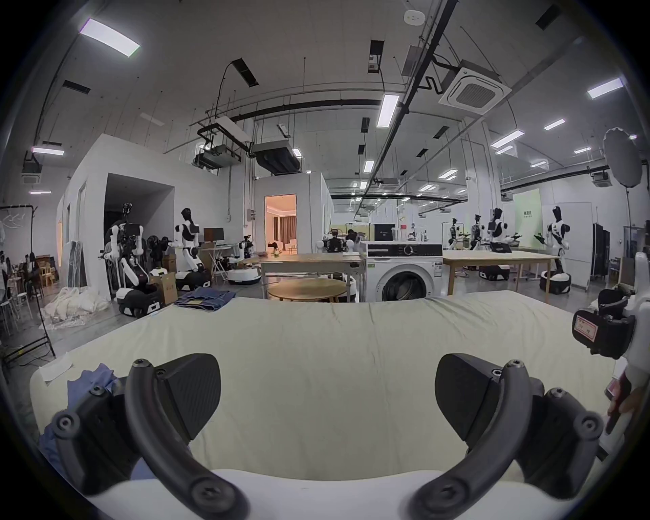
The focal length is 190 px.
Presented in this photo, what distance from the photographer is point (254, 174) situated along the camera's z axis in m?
6.030

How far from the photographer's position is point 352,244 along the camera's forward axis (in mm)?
2780

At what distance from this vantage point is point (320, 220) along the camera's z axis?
6.235m

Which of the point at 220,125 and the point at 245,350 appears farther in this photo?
the point at 220,125

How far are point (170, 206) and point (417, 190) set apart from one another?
356.85 inches

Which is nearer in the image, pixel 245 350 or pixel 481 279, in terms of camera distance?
pixel 245 350

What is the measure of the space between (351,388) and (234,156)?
6.365 metres

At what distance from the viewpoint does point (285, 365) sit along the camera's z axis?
43.5 centimetres

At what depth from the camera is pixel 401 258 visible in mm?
1266

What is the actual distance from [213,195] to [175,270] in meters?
2.642

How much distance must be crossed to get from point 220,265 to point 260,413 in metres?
4.295

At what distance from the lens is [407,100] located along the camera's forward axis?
271.9 centimetres

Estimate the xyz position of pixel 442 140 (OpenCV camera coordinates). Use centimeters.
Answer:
(517.2, -529.4, 638.2)

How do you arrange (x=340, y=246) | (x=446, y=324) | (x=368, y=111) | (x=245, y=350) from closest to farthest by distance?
(x=245, y=350) < (x=446, y=324) < (x=340, y=246) < (x=368, y=111)

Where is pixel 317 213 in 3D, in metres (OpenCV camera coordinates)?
(-0.249, -1.560, 6.204)

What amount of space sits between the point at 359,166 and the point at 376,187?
1209 millimetres

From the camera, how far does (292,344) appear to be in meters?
0.541

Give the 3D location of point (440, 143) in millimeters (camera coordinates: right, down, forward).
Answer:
(5217, -5312, 6642)

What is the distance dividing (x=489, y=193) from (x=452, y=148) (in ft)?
8.633

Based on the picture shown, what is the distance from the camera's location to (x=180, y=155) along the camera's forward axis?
4.170 m

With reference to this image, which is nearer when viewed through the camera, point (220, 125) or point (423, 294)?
point (423, 294)

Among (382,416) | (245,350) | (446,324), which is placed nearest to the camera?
(382,416)

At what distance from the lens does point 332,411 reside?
11.31 inches
